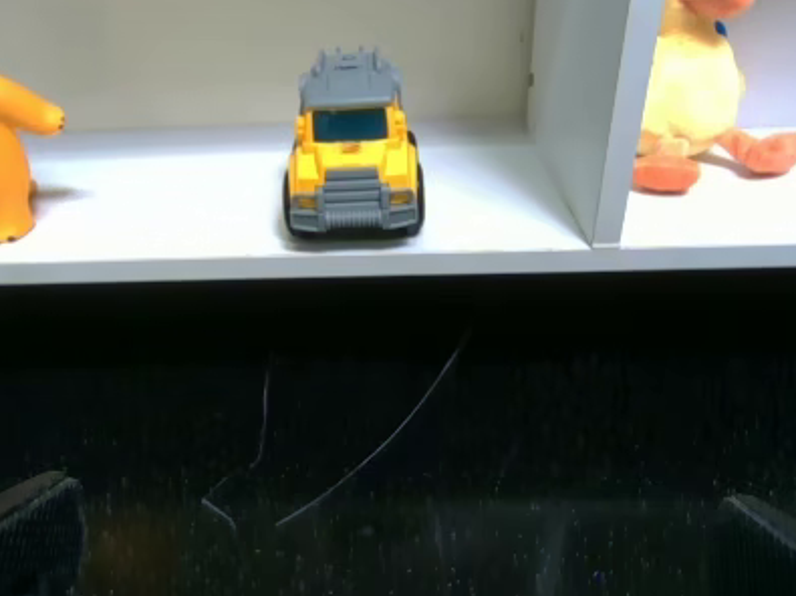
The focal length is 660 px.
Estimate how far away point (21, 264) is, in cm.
30.7
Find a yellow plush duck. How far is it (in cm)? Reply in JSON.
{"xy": [694, 83], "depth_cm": 32.8}
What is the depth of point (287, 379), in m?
0.37
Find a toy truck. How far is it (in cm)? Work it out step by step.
Position in the image: (355, 174)
Edge pixels: (295, 142), (416, 142)
Span in pixels = 416 - 295 = 121 px
Physical span ≈ 5.3 cm
Depth = focal length × physical span / span in pixels = 660 × 5.3 / 121 = 28.9 cm
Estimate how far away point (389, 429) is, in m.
0.33
